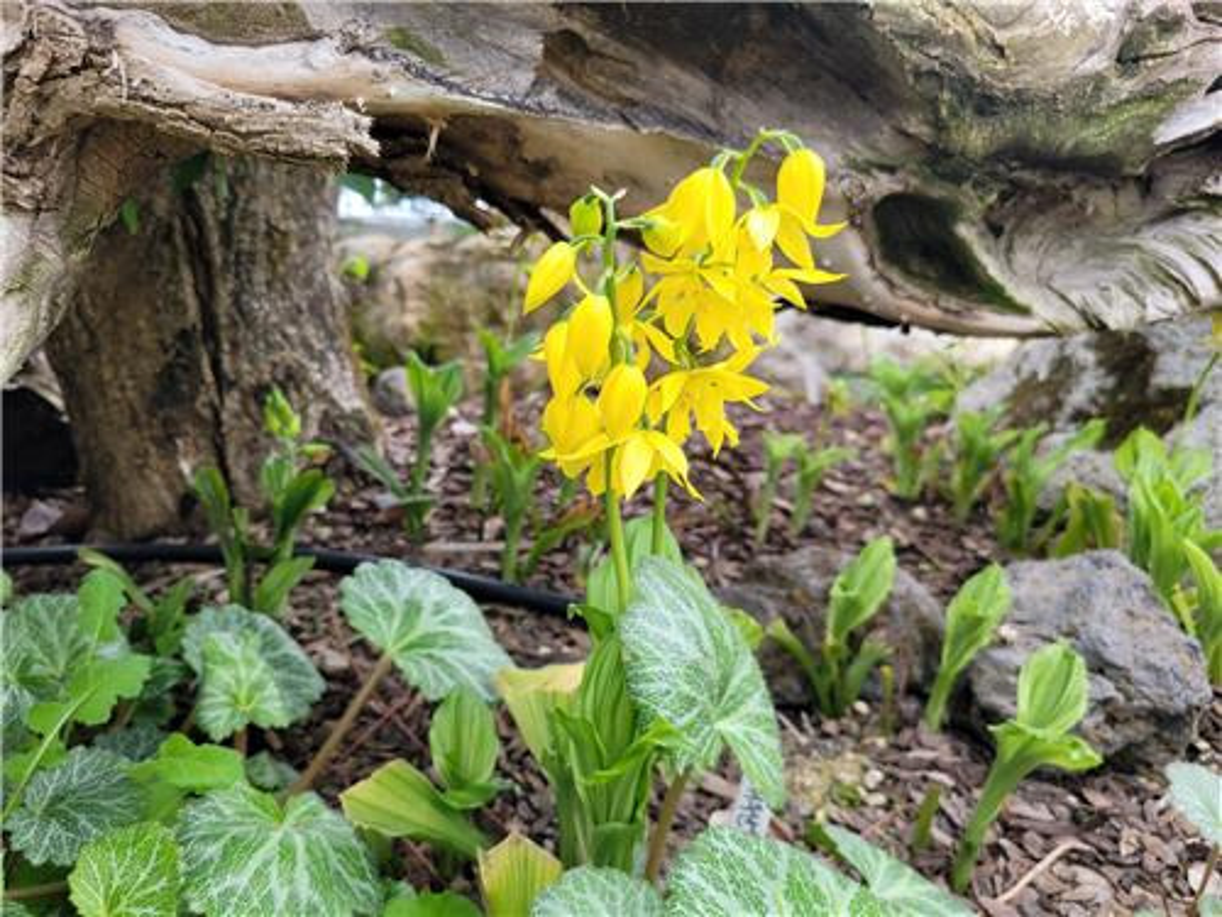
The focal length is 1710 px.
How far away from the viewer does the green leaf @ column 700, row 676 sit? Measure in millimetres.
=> 782 mm
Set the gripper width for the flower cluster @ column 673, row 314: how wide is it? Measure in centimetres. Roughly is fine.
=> 11 cm
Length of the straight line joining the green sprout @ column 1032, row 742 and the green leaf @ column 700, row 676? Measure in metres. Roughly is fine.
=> 0.23 m
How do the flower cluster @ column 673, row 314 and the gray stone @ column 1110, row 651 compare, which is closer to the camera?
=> the flower cluster
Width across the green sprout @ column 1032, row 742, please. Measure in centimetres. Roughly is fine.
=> 6 cm
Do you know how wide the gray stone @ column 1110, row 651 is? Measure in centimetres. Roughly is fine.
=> 14 cm
